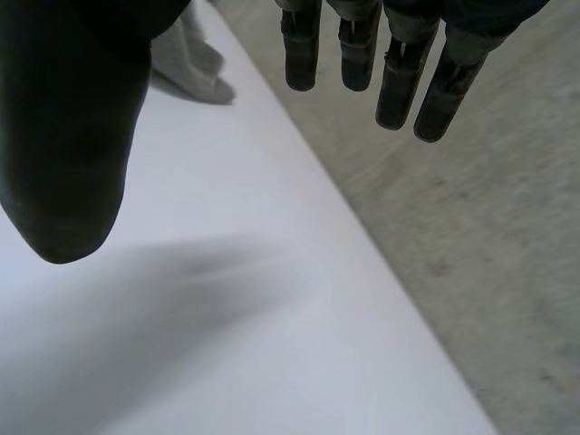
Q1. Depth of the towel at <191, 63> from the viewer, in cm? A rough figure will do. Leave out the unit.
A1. 49

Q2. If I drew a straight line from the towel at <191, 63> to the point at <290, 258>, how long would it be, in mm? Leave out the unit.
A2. 298

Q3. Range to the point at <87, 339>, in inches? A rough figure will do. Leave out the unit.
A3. 9

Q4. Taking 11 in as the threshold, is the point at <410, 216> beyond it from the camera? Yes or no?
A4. Yes.

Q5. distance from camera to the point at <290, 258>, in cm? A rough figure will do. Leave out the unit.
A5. 43

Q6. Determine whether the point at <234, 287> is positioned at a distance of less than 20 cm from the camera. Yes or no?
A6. No.

